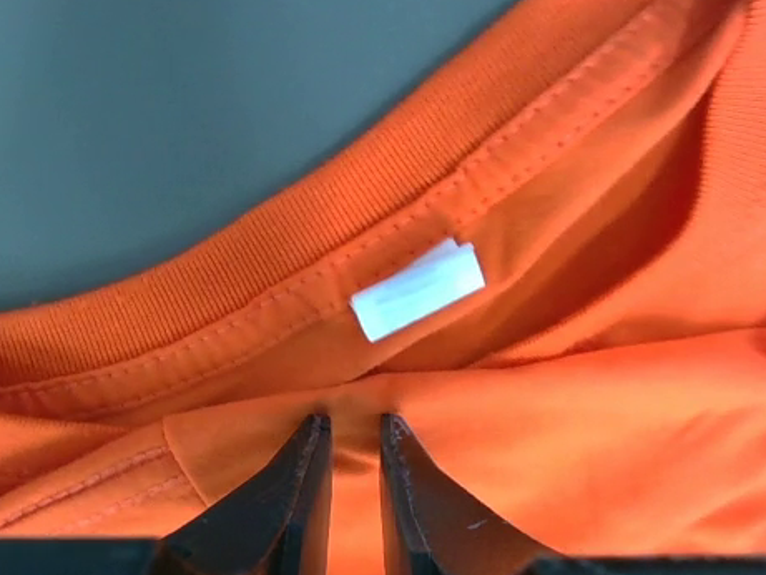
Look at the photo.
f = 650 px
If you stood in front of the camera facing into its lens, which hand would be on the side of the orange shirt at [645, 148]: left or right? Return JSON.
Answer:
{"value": "left"}
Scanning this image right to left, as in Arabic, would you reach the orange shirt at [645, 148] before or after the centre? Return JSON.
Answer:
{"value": "before"}
